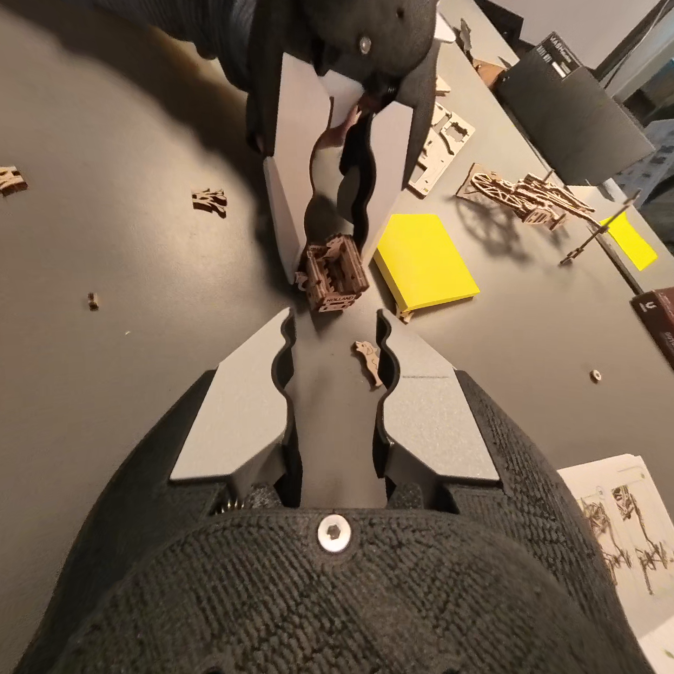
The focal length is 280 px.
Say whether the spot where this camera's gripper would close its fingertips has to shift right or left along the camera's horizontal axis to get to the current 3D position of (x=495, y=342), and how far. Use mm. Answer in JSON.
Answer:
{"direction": "right", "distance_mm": 121}

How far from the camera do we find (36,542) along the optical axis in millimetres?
99

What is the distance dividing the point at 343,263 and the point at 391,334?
0.229ft

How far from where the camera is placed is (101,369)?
0.408ft

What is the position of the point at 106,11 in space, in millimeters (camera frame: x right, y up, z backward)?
(-166, 234, -203)

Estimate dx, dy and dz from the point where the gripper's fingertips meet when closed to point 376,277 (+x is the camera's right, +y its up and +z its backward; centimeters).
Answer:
(2.8, 2.8, -4.6)

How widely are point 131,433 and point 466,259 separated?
25.6 centimetres

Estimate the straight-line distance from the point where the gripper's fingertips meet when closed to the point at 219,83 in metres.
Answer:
0.215

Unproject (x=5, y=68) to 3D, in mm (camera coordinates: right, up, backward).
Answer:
(-191, 154, -162)

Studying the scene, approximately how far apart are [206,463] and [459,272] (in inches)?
8.46

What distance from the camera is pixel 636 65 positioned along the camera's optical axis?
3266 mm

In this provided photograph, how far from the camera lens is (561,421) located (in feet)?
0.679

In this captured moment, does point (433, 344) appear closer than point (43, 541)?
No

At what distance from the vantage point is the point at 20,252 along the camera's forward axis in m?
0.131

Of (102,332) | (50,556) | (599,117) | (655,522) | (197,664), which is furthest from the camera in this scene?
(599,117)

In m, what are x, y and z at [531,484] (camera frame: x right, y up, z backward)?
(0.042, -0.032, -0.061)

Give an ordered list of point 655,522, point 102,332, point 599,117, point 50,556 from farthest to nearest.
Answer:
point 599,117
point 655,522
point 102,332
point 50,556

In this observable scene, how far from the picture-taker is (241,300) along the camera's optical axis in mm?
159

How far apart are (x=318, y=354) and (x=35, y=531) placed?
5.07 inches

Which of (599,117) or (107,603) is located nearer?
(107,603)

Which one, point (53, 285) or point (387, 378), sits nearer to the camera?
point (387, 378)

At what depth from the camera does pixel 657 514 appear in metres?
0.192

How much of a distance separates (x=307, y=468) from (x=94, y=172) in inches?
7.79

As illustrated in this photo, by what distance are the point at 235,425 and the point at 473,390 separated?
6.9 cm

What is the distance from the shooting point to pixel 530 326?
0.776 feet

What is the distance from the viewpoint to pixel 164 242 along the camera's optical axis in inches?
6.15

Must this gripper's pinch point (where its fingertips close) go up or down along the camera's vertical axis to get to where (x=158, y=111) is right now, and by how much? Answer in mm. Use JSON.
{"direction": "up", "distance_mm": 137}
